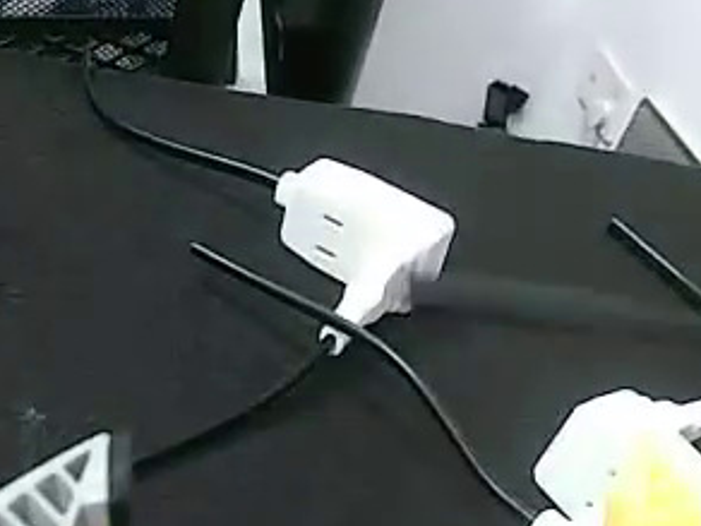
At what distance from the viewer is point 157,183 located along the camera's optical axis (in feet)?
1.166

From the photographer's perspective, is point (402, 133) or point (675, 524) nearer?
point (675, 524)

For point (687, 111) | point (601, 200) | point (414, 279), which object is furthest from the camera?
point (687, 111)

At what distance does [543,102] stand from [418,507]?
1567 mm

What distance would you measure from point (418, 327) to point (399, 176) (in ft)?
0.288

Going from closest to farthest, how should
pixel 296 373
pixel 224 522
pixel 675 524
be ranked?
pixel 675 524 < pixel 224 522 < pixel 296 373

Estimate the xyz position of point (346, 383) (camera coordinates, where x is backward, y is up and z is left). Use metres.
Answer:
(-0.300, -0.033, 0.001)

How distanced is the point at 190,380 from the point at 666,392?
0.474 feet

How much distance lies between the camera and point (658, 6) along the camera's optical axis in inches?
57.63

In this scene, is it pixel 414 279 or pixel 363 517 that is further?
pixel 414 279

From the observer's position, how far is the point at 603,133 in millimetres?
1573

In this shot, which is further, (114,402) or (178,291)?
(178,291)

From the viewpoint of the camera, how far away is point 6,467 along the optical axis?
241 mm

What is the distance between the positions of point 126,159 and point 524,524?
17.5 centimetres

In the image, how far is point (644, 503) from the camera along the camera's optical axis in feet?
0.394

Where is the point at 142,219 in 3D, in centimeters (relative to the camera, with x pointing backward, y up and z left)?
(-33.6, 1.4, 6.5)

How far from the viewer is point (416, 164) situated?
0.413 m

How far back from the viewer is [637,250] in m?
0.401

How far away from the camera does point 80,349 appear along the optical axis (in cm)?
28.0

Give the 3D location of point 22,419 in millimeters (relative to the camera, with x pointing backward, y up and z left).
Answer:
(-254, -38, 78)

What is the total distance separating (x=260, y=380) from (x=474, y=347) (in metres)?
0.072

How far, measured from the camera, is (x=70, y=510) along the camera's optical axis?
109mm

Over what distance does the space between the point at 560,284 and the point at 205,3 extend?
1.010ft
